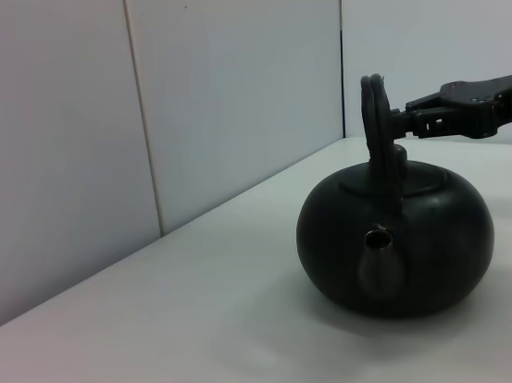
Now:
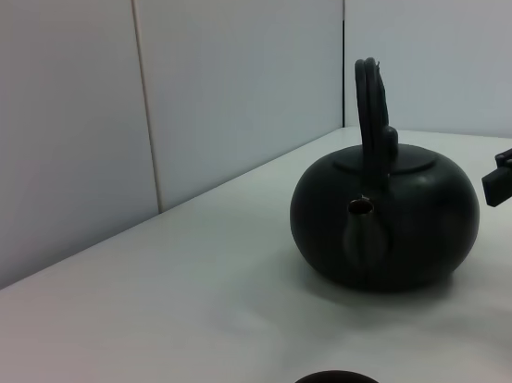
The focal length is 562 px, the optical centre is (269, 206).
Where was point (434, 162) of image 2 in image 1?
[447, 182]
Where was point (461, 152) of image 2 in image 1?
[467, 159]
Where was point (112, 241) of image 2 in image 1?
[113, 270]
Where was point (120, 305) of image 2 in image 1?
[124, 342]
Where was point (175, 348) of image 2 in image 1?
out of view
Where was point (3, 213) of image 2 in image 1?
out of view
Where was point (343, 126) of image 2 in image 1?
[344, 136]
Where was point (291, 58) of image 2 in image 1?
[289, 70]
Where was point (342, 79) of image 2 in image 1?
[341, 87]
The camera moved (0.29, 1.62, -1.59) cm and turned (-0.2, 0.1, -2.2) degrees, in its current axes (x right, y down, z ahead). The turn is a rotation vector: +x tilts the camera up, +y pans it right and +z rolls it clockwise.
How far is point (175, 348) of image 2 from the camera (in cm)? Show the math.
Match in image 1: out of view, so can't triangulate
Depth ≈ 34.7 cm
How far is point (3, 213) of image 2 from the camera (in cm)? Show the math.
Match in image 1: out of view, so can't triangulate
Depth ≈ 43.4 cm
